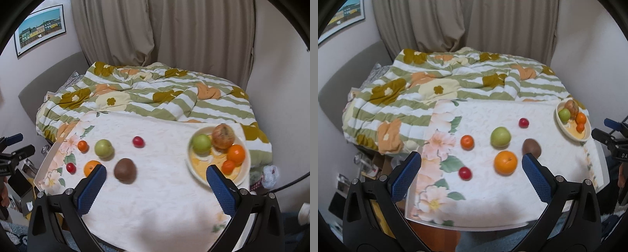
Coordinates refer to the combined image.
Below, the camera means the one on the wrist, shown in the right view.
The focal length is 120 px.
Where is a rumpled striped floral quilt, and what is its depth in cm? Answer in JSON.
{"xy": [453, 81], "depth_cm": 77.3}
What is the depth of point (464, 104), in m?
0.43
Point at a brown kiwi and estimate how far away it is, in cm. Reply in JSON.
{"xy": [532, 147], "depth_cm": 27.6}
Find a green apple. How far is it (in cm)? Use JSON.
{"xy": [500, 137], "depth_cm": 29.4}
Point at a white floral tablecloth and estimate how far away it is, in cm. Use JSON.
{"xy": [488, 194], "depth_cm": 24.2}
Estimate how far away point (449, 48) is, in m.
1.22
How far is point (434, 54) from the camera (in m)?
1.11
